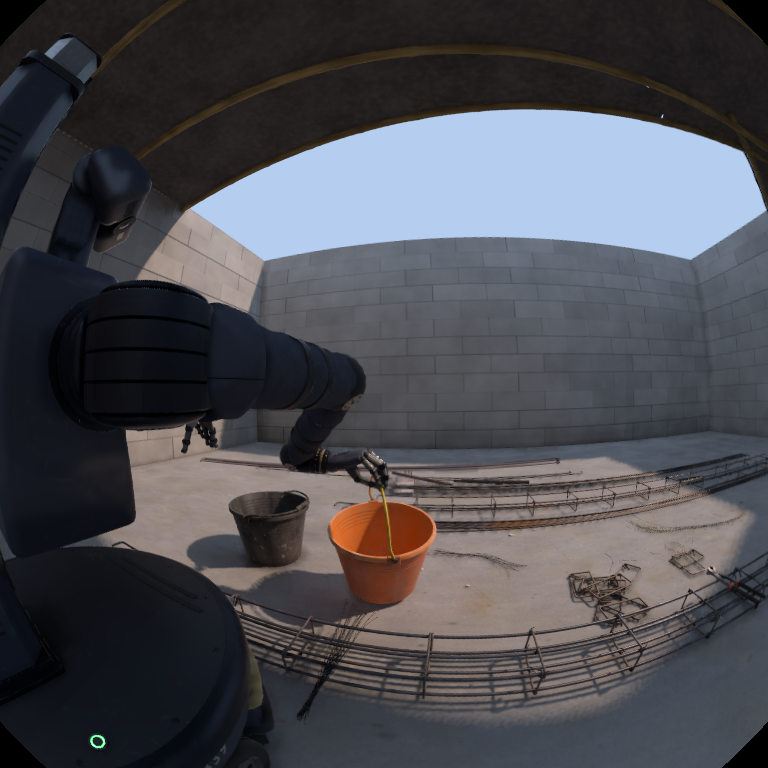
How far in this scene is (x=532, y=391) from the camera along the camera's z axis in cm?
302.8

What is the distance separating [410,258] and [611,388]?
9.081 feet

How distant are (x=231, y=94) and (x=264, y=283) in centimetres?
272.7

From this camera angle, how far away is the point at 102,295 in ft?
0.445

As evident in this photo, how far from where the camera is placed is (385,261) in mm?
3403

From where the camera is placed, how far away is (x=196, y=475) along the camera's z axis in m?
1.842

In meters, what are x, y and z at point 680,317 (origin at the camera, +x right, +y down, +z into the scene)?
(3.854, -0.864, 2.617)

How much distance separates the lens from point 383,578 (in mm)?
626

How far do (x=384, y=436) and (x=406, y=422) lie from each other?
0.941 ft

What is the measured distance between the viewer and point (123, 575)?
1.000 feet

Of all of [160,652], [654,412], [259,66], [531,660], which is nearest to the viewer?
[160,652]

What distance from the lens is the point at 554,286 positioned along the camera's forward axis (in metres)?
3.009

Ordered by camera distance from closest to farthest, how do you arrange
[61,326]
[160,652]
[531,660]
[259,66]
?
1. [61,326]
2. [160,652]
3. [531,660]
4. [259,66]

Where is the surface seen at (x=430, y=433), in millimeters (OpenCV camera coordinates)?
(495, 526, 3225)

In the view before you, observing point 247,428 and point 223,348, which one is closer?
point 223,348

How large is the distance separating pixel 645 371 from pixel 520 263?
6.587 feet

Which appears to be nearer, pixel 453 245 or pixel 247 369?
pixel 247 369

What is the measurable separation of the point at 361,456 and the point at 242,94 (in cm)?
204.4

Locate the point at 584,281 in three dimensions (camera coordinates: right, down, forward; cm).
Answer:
(233.8, -119.5, 293.2)

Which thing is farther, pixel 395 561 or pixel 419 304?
pixel 419 304

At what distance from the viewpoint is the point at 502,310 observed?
3.123 m

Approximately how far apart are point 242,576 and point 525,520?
1.122 metres

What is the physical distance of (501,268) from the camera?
3.138m
